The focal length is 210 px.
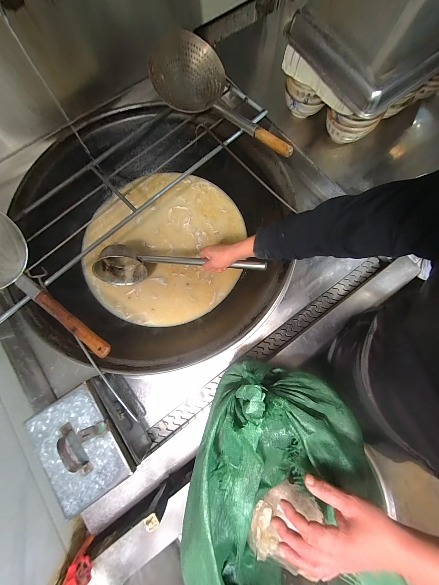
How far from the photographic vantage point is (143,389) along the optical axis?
2.096ft

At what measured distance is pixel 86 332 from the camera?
557mm

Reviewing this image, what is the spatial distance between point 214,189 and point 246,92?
1.169 ft

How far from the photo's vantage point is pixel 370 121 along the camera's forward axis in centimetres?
63.0

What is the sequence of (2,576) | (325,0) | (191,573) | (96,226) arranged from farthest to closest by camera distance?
(96,226), (325,0), (2,576), (191,573)

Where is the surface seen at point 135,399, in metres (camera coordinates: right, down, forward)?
(-0.258, 0.329, 0.634)

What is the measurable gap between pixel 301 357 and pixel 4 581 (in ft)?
2.594

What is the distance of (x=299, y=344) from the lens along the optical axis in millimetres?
607

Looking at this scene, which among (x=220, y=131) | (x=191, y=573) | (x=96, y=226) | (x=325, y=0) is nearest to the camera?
(x=191, y=573)

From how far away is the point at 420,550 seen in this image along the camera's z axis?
10.07 inches

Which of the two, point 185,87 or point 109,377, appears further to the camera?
point 185,87

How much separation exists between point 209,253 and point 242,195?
0.485m

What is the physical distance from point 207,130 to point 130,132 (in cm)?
34.2

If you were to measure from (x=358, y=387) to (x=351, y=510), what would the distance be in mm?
196

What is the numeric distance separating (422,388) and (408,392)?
0.95 inches

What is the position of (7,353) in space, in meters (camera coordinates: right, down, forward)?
(-0.654, 0.189, 0.635)

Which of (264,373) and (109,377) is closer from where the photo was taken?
(264,373)

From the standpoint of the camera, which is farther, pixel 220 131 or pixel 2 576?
pixel 220 131

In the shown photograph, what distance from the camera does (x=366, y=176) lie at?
0.710 m

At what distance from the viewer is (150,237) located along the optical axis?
34.73 inches

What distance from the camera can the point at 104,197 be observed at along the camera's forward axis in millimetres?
894

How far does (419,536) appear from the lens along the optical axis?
0.271 m

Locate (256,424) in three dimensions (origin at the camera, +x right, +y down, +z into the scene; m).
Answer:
(0.068, 0.239, 0.372)
